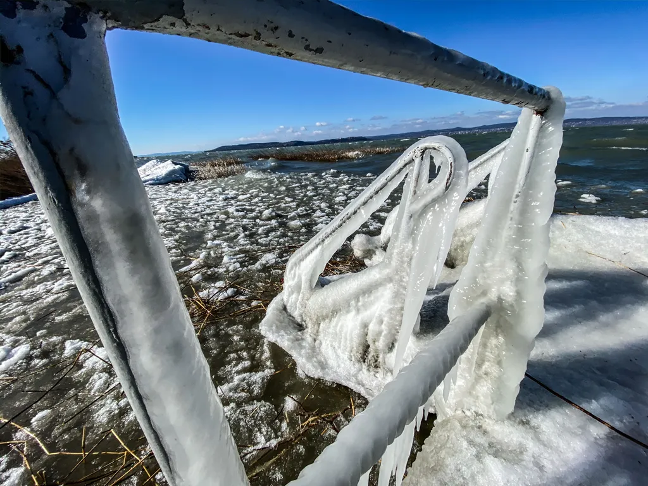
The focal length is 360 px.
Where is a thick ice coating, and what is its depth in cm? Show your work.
Position in the image: (509, 266)
Opposite edges: (481, 411), (550, 87)
Apparent size = sqrt((550 - 481)^2 + (411 - 87)^2) = 331 px
Real size ≈ 95.0 cm
Distance from the camera = focal length * real size / apparent size = 360 * 95.0 / 331 = 103.3 cm
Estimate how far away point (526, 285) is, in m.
1.024
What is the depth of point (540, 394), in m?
1.070
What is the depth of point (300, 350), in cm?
132.8
